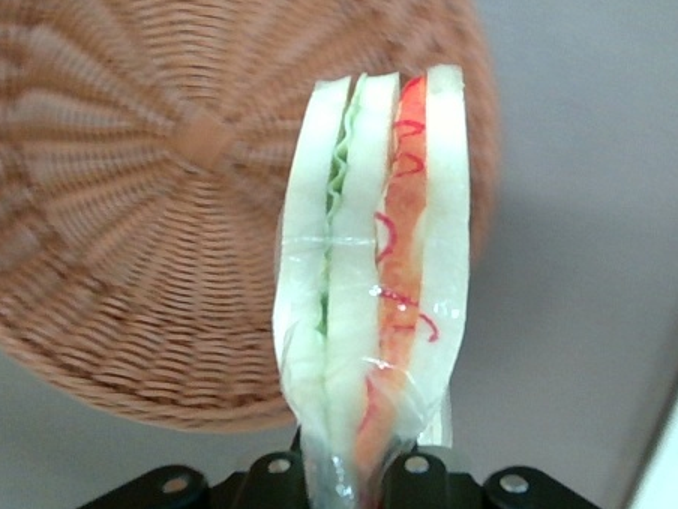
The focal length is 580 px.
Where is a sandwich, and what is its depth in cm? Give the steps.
Position in the image: (371, 299)
Edges: (273, 325), (464, 325)
Apparent size = 464 - 273 = 191 px
Actual size ~ 4.3 cm
Depth = focal length * actual size / apparent size = 580 * 4.3 / 191 = 13.1 cm
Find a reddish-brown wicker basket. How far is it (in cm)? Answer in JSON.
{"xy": [120, 150], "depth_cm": 31.4}
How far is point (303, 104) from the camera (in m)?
0.300
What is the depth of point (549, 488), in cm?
10.8
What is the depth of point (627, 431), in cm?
35.2
